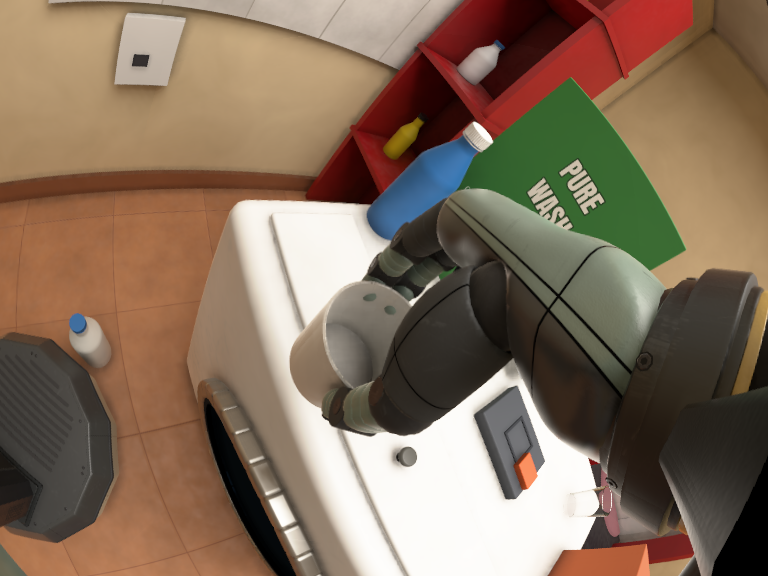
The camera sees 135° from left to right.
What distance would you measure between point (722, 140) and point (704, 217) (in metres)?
0.571

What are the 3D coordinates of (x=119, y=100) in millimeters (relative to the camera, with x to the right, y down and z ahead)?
(-871, -618, 699)

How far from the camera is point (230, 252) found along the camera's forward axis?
389mm

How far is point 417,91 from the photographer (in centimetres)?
117.0

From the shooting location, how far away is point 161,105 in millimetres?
818

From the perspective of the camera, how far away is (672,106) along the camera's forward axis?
1.374 meters

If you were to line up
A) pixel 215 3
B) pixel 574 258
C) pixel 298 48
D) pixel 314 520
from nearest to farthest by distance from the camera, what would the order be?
pixel 574 258 < pixel 314 520 < pixel 215 3 < pixel 298 48

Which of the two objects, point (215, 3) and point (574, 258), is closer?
point (574, 258)

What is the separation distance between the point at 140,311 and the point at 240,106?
82.6 centimetres

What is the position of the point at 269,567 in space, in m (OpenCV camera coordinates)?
(-0.270, 0.660, 0.539)

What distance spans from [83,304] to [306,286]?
1046 millimetres

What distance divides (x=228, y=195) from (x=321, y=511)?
141.5cm

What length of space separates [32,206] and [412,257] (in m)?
1.549

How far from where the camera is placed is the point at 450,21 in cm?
86.0

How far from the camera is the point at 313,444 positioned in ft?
1.005

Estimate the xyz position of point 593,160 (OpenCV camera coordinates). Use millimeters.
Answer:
(266, -162, 334)

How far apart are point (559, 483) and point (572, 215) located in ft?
1.719

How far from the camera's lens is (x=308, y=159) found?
1457 millimetres

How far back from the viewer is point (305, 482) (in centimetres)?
31.1

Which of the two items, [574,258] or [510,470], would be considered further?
[510,470]

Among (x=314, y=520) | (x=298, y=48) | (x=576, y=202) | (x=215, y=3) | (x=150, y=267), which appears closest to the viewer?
(x=314, y=520)

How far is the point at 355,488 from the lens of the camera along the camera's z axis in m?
0.305

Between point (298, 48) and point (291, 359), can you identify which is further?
point (298, 48)
